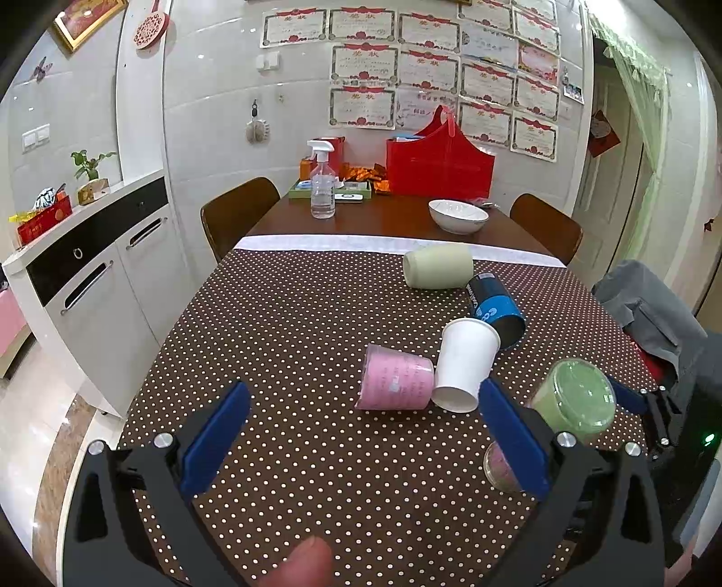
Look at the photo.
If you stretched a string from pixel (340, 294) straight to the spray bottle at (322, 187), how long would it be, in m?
The distance of pixel (340, 294) from the spray bottle at (322, 187) is about 0.398 meters.

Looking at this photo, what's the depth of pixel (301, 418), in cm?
The camera sees pixel (301, 418) at a depth of 27.2 centimeters.

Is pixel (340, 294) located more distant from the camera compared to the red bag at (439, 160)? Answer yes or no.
No

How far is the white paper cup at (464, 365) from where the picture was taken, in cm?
From the lens, the white paper cup at (464, 365) is about 26.9 centimeters away.

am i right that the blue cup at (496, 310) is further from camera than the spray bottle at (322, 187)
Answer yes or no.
No

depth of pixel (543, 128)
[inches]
The distance from the camera to pixel (543, 128) is 36.5 inches.

